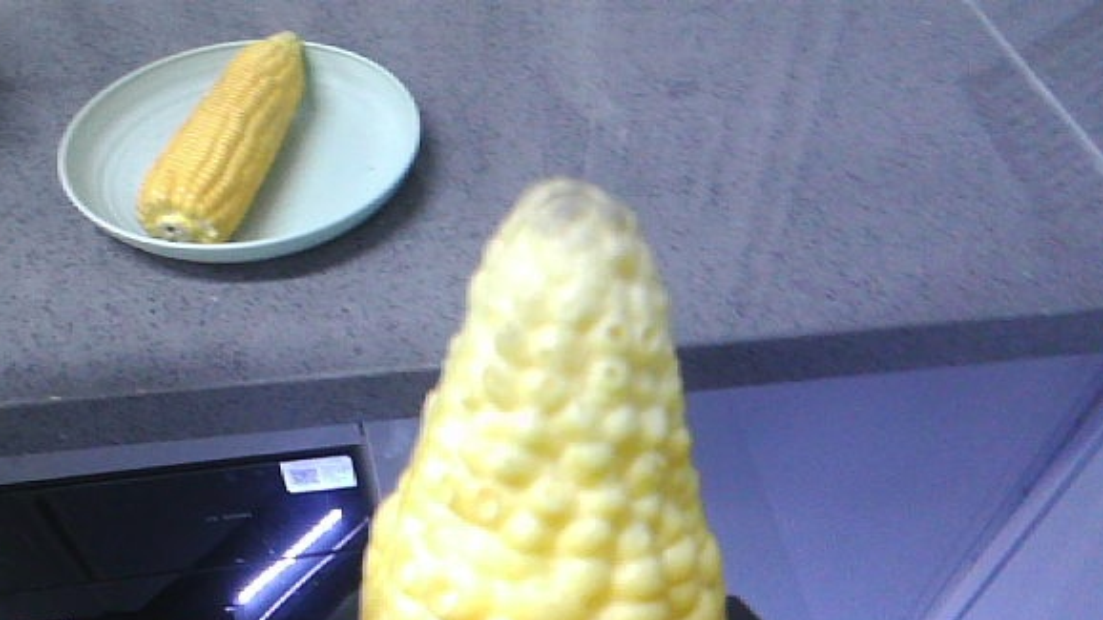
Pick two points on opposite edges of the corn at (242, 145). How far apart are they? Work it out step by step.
True size: about 4.8 cm
Edges: (191, 115), (271, 163)
Apparent size = sqrt((271 - 191)^2 + (163 - 115)^2) = 93 px
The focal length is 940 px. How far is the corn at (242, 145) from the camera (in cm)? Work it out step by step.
Depth = focal length * true size / apparent size = 940 * 4.8 / 93 = 48.5 cm
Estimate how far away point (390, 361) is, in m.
0.464
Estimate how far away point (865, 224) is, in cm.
53.3
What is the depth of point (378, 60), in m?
0.631
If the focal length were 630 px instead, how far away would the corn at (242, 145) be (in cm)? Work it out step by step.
Depth = focal length * true size / apparent size = 630 * 4.8 / 93 = 32.5 cm
